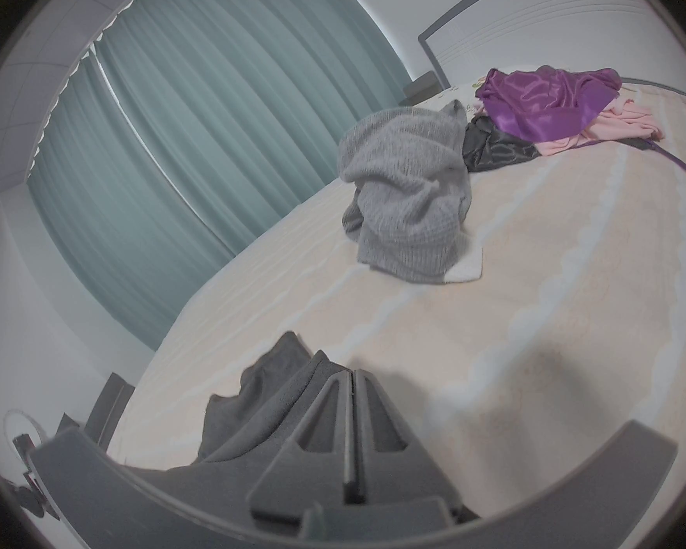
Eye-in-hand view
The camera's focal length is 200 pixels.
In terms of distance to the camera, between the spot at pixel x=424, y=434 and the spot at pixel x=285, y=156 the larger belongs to the spot at pixel x=285, y=156.
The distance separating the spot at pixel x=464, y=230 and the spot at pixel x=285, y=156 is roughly 128.6 centimeters.
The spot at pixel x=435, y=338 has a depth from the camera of 11.0 centimeters.
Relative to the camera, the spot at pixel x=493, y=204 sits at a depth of 15.8 centimeters.
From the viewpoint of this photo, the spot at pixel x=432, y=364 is 10.0 centimeters away.
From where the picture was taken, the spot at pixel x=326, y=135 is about 111.8 centimeters away.
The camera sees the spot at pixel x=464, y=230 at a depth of 15.9 centimeters.
